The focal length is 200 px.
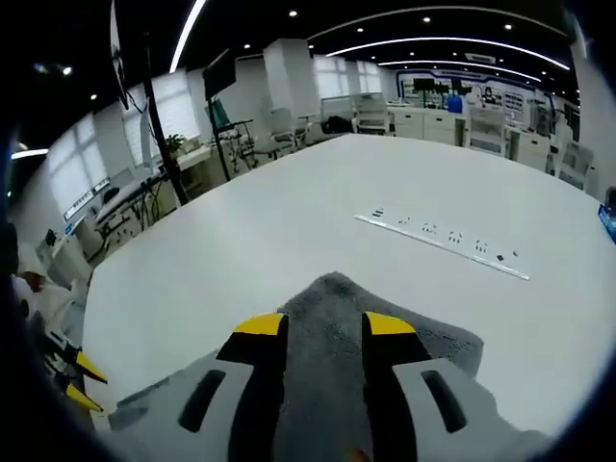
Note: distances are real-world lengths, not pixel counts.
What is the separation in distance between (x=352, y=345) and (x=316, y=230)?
183 mm

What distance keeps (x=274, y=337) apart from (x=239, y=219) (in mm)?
328

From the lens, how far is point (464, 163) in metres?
0.460

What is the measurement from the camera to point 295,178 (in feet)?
1.642

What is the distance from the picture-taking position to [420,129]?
202.8 cm

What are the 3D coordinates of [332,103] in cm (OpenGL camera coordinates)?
(18.9, 165.4, -244.0)

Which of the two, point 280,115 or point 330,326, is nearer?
point 330,326

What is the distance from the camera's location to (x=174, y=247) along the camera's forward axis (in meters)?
0.327

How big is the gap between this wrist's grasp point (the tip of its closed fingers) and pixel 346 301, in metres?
0.065

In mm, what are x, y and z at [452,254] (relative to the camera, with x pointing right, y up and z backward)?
(167, -38, -213)

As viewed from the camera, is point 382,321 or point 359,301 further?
point 359,301

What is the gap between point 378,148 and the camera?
0.639 metres

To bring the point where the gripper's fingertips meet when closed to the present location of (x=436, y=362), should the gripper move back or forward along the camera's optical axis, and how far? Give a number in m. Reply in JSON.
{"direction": "back", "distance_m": 0.074}

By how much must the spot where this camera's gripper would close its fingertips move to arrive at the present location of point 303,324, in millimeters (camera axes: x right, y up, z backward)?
(-25, -38, -45)

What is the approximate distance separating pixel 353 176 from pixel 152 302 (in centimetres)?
46.8

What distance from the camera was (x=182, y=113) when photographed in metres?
3.223

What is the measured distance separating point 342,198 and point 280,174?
25.3cm

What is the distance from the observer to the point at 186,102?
3189mm

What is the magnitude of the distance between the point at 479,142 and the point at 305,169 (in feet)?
7.326

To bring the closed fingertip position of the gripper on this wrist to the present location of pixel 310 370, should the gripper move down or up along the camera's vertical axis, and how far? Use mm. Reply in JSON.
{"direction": "down", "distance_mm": 64}

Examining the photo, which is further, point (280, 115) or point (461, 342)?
point (280, 115)

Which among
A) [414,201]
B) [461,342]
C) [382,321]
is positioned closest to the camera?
[382,321]

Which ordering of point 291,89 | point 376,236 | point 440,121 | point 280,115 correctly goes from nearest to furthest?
point 376,236, point 440,121, point 280,115, point 291,89

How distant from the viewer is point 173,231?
386mm

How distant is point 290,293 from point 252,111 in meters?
4.979

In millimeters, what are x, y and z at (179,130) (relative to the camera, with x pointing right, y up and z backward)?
(-3021, 2041, -3321)

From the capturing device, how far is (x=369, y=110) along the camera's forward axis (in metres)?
2.318
